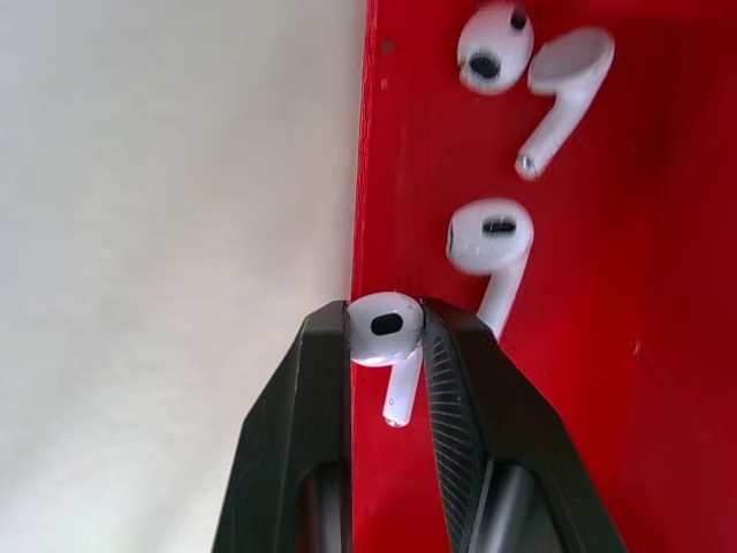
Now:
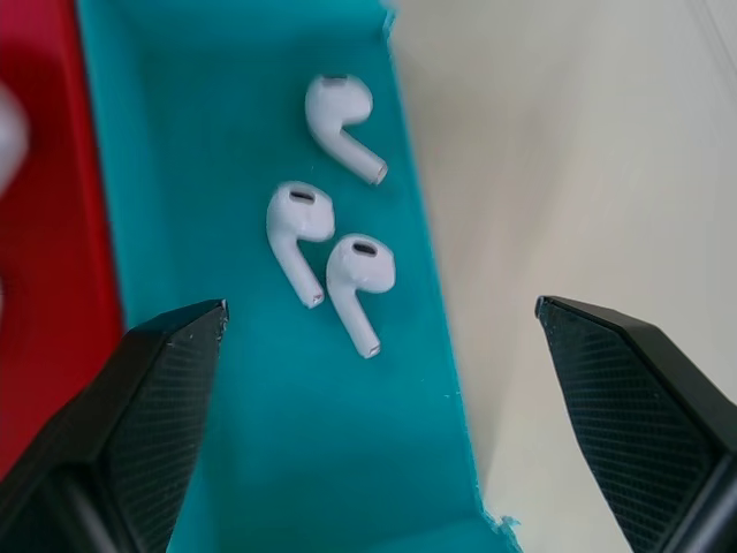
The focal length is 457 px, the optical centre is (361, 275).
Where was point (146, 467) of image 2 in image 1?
on the gripper
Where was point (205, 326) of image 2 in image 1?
on the gripper
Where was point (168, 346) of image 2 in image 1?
on the gripper
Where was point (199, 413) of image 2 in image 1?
on the gripper
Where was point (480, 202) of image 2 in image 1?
out of view
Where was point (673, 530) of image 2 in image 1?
on the gripper
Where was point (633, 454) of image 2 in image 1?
on the gripper
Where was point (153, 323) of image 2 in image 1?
on the gripper
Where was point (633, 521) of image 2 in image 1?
on the gripper
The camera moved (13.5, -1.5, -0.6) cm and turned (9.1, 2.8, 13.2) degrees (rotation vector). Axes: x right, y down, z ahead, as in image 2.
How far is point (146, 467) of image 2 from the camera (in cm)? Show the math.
Same point in image 1: it moves with the camera, so can't triangulate
Depth by eye ≈ 6.3 cm
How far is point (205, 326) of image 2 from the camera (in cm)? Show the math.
Same point in image 1: it moves with the camera, so can't triangulate
Depth by eye ≈ 8.9 cm
